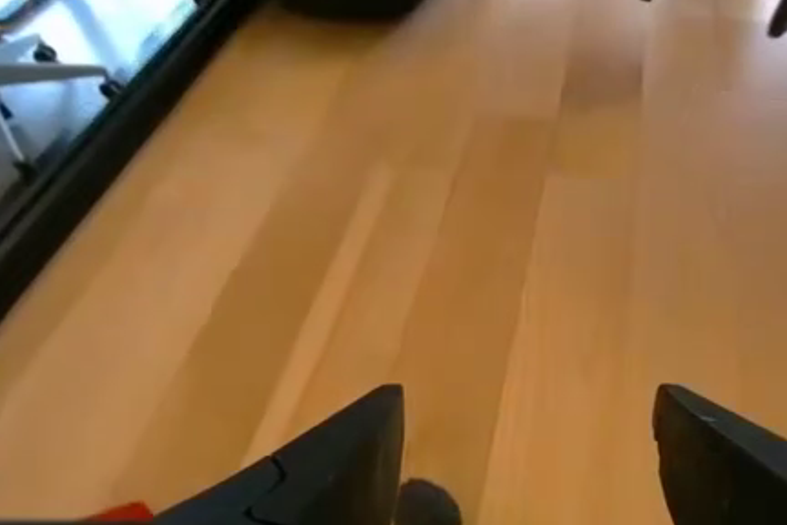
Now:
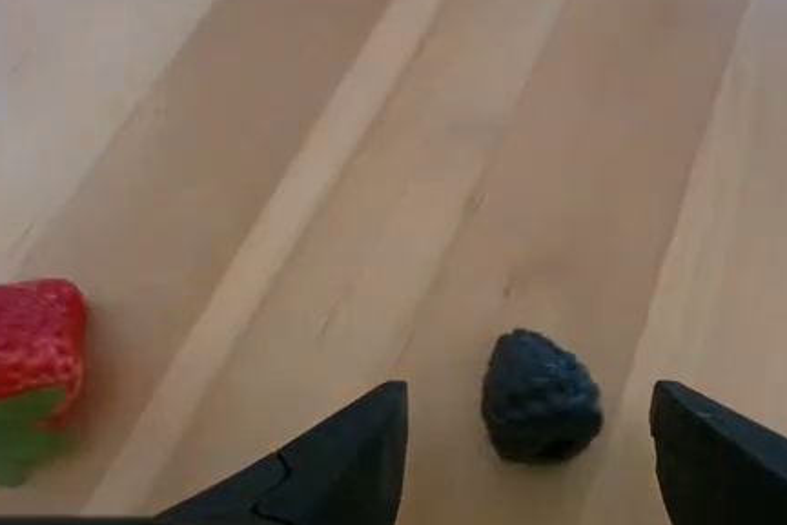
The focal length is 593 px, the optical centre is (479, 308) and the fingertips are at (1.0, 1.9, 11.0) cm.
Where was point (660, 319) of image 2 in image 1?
[496, 463]
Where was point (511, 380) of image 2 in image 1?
[409, 506]
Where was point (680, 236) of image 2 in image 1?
[504, 410]
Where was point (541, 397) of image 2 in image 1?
[423, 515]
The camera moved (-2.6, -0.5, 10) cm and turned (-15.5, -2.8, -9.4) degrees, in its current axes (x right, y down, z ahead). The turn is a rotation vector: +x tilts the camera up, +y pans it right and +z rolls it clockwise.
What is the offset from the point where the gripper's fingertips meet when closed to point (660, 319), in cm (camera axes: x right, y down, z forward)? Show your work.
Same point in image 1: (496, 463)
Lens distortion: small
Without the rotation = (496, 463) rotated by (15.5, 2.8, 9.4) degrees = (512, 303)
Parallax in x = 512 - 660 = -148 px
Pixels from centre = 512 - 479 = 33 px
Depth = (focal length · move right - pixels from centre · move ahead) / parallax = (593 · (-2.6) - 33 · 10) / (-148) = (-1541.8 - 330) / (-148) = -1871.8 / (-148) = 12.6 cm
Right of the camera = (x - centre x) · depth / focal length = (660 - 479) · 12.6 / 593 = 3.8 cm
Down from the camera = (y - centre y) · depth / focal length = (319 - 308) · 12.6 / 593 = 0.2 cm
Offset = (right, down, depth) - fingertips = (3.8, 0.2, 12.6) - (1.0, 1.9, 11.0) = (2.8, -1.7, 1.6) cm
Would closing now pinch that exact spot? no
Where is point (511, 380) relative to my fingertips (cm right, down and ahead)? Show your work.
Same point in image 1: (409, 506)
Lens distortion: small
Without the rotation = (409, 506) rotated by (15.5, 2.8, 9.4) degrees = (424, 328)
Parallax in x = 424 - 511 = -87 px
Pixels from centre = 424 - 479 = -55 px
Depth = (focal length · move right - pixels from centre · move ahead) / parallax = (593 · (-2.6) - (-55) · 10) / (-87) = (-1541.8 - (-550)) / (-87) = -991.8 / (-87) = 11.4 cm
Right of the camera = (x - centre x) · depth / focal length = (511 - 479) · 11.4 / 593 = 0.6 cm
Down from the camera = (y - centre y) · depth / focal length = (380 - 308) · 11.4 / 593 = 1.4 cm
Offset = (right, down, depth) - fingertips = (0.6, 1.4, 11.4) - (1.0, 1.9, 11.0) = (-0.4, -0.5, 0.4) cm
Would closing now pinch that exact spot? maybe
